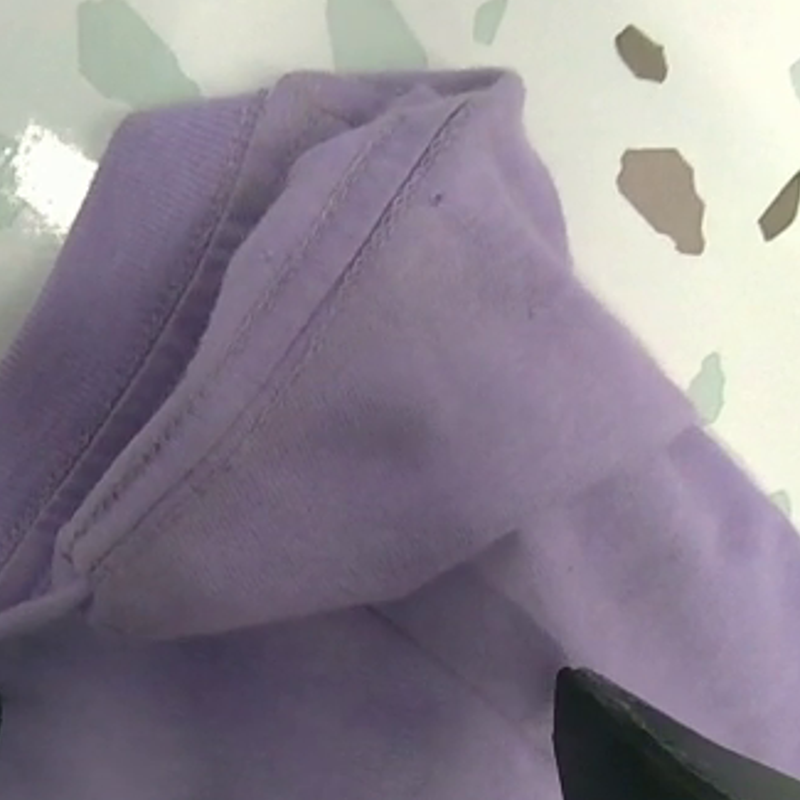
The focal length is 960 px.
The distance separating the lavender cloth @ (316,466) from the fingertips is 3 cm.
